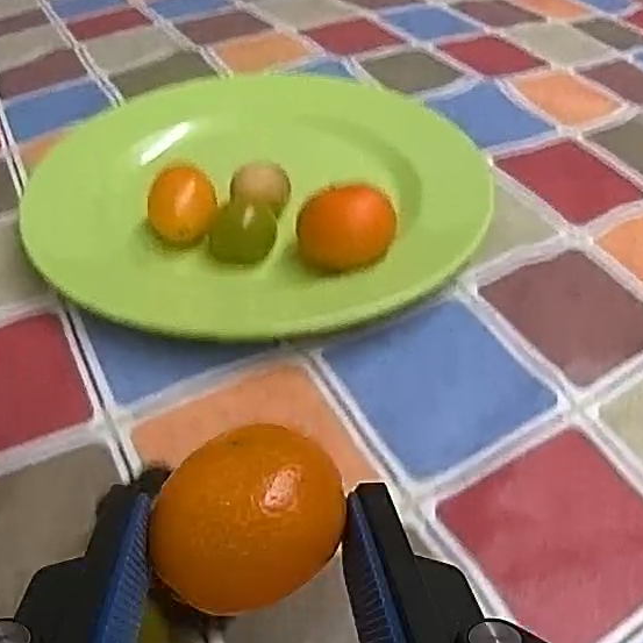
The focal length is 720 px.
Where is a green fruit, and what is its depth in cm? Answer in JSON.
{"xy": [245, 226], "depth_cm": 29.4}
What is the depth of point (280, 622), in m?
0.19
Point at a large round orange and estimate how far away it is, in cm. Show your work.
Location: (251, 514)
Edge pixels: (173, 593), (320, 446)
Apparent span = sqrt((320 - 173)^2 + (593 - 446)^2) = 208 px
Real span: about 3.5 cm
Depth = focal length * real span / apparent span = 720 * 3.5 / 208 = 12.1 cm
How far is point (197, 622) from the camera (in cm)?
19.2
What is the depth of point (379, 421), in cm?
24.3
